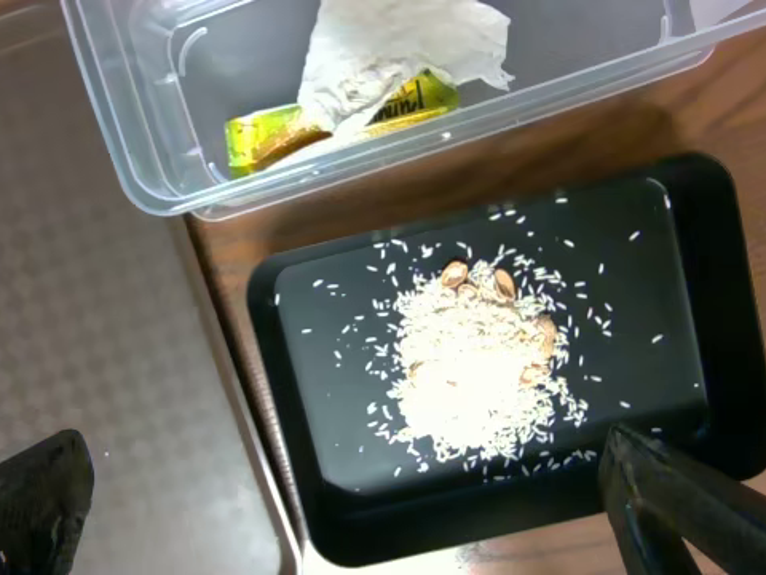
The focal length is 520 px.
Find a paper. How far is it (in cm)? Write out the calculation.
Location: (383, 40)
Opposite edges: (305, 67), (501, 67)
Size in pixels = 501 - 305 = 196 px
Physical size ≈ 11.2 cm
Distance from the camera = focal length × physical size / size in pixels = 520 × 11.2 / 196 = 29.7 cm
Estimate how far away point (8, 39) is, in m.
0.312
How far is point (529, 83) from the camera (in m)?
0.306
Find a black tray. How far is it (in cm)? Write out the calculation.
Location: (688, 380)
Opposite edges: (281, 422), (756, 307)
Size in pixels = √((756 - 281)² + (422 - 307)²) = 489 px
Physical size ≈ 28.1 cm
Distance from the camera = focal length × physical size / size in pixels = 520 × 28.1 / 489 = 29.9 cm
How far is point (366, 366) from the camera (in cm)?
32.6
